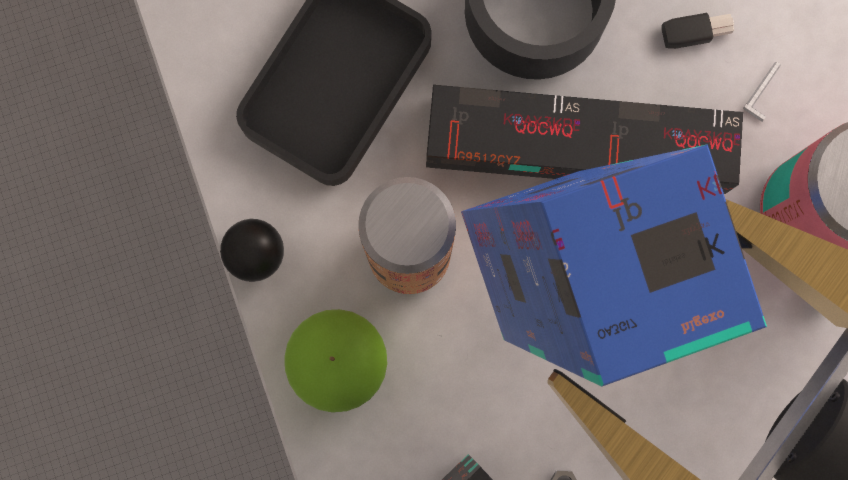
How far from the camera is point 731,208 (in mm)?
566

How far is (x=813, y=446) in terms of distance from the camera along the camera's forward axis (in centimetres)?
55.6

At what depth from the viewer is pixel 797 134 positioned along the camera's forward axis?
816 millimetres

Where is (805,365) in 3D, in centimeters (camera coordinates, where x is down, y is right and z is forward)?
(8.0, 24.4, 79.6)

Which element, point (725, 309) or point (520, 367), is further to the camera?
point (520, 367)

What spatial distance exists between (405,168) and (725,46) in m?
0.227

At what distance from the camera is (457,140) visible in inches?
30.60

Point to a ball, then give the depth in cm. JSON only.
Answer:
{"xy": [252, 250], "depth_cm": 76.5}

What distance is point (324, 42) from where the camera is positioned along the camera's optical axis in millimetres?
820

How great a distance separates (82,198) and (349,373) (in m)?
1.050

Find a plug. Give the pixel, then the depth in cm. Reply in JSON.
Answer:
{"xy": [695, 29], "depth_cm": 81.3}

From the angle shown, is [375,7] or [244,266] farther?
[375,7]

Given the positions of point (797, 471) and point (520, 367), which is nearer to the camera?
point (797, 471)

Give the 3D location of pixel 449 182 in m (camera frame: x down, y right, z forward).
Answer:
(-0.037, 0.017, 0.811)

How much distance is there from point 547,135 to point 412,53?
11.0 cm

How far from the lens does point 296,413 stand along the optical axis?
2.596 ft

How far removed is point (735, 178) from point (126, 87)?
112.7 centimetres

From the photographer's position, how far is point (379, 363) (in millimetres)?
751

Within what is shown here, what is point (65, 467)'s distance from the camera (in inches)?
64.74
